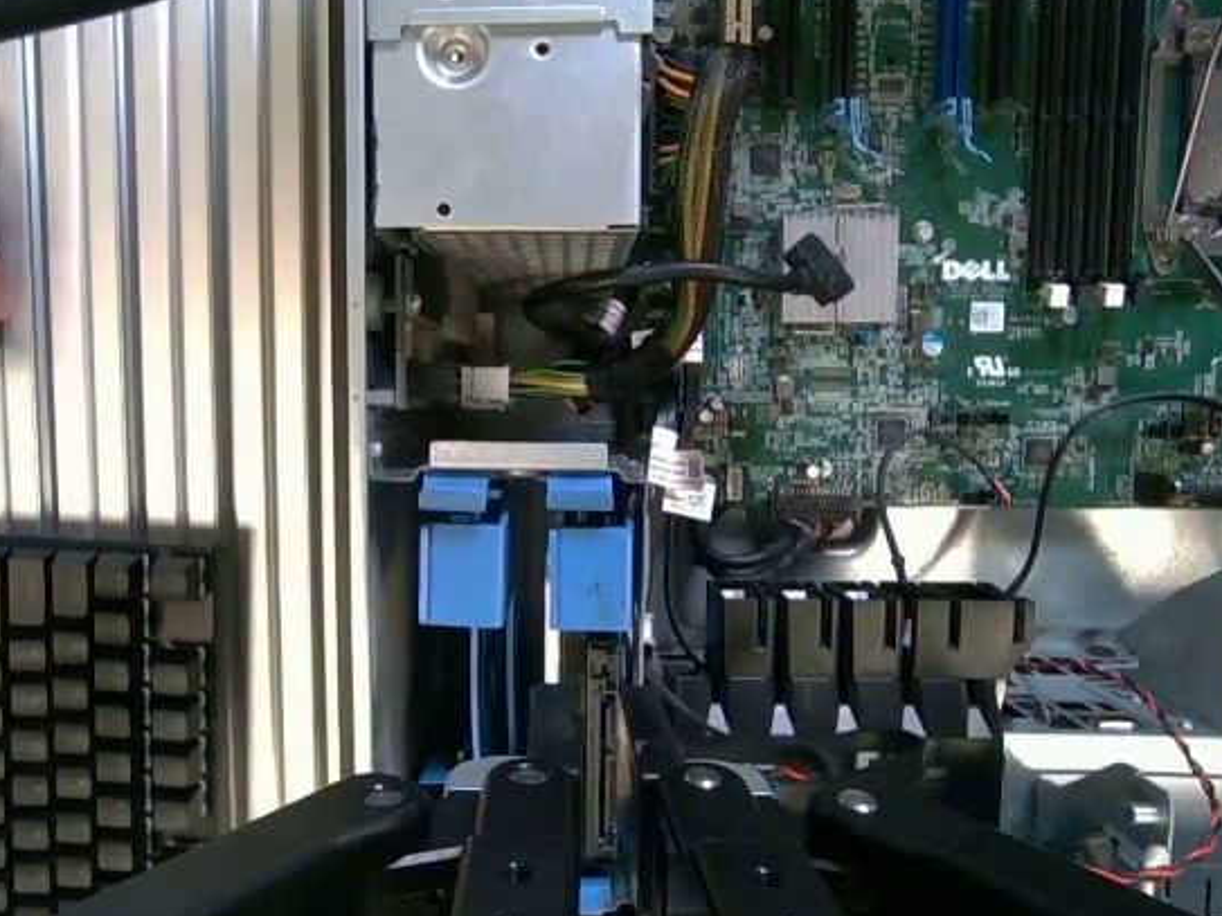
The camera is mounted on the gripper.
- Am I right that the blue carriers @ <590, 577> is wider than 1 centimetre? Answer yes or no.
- yes
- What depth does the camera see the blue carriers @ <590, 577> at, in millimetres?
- ~222 millimetres
